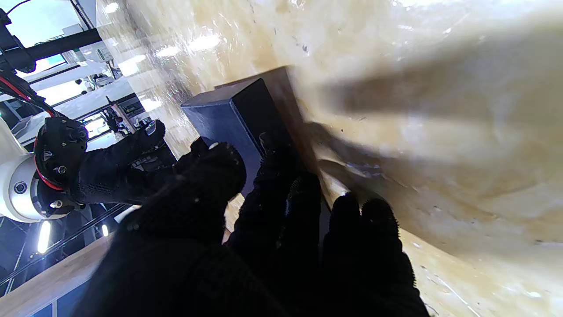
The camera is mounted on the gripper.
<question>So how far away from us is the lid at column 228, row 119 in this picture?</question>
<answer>approx. 15.6 centimeters</answer>
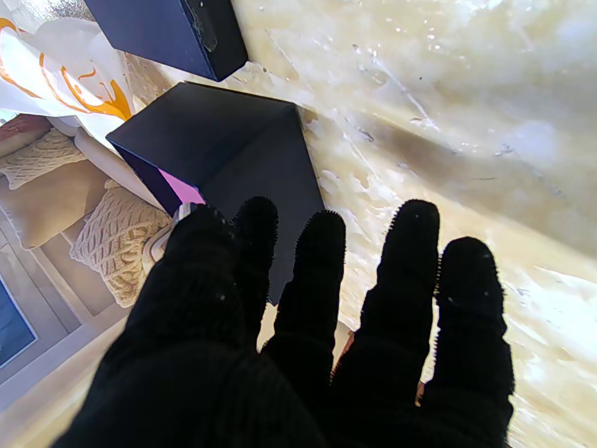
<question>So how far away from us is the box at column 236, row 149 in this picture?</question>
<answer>approx. 18.1 centimeters</answer>
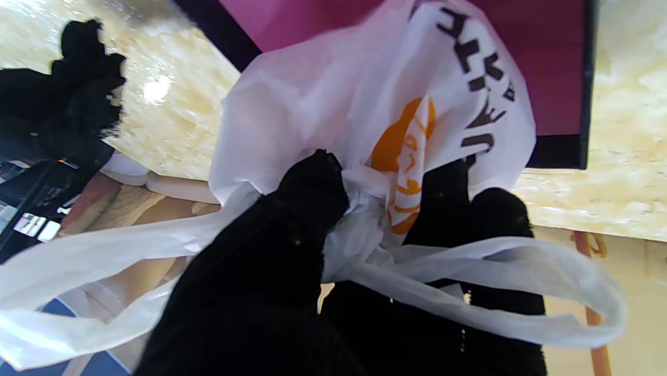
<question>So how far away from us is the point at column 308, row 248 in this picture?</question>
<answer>approx. 7.6 centimeters</answer>
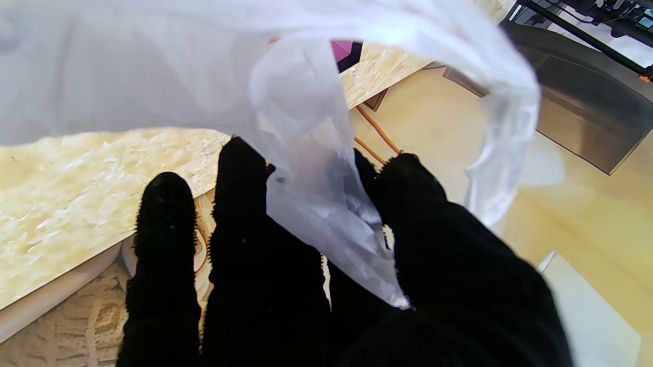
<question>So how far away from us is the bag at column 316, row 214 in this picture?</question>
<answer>approx. 9.9 centimeters</answer>
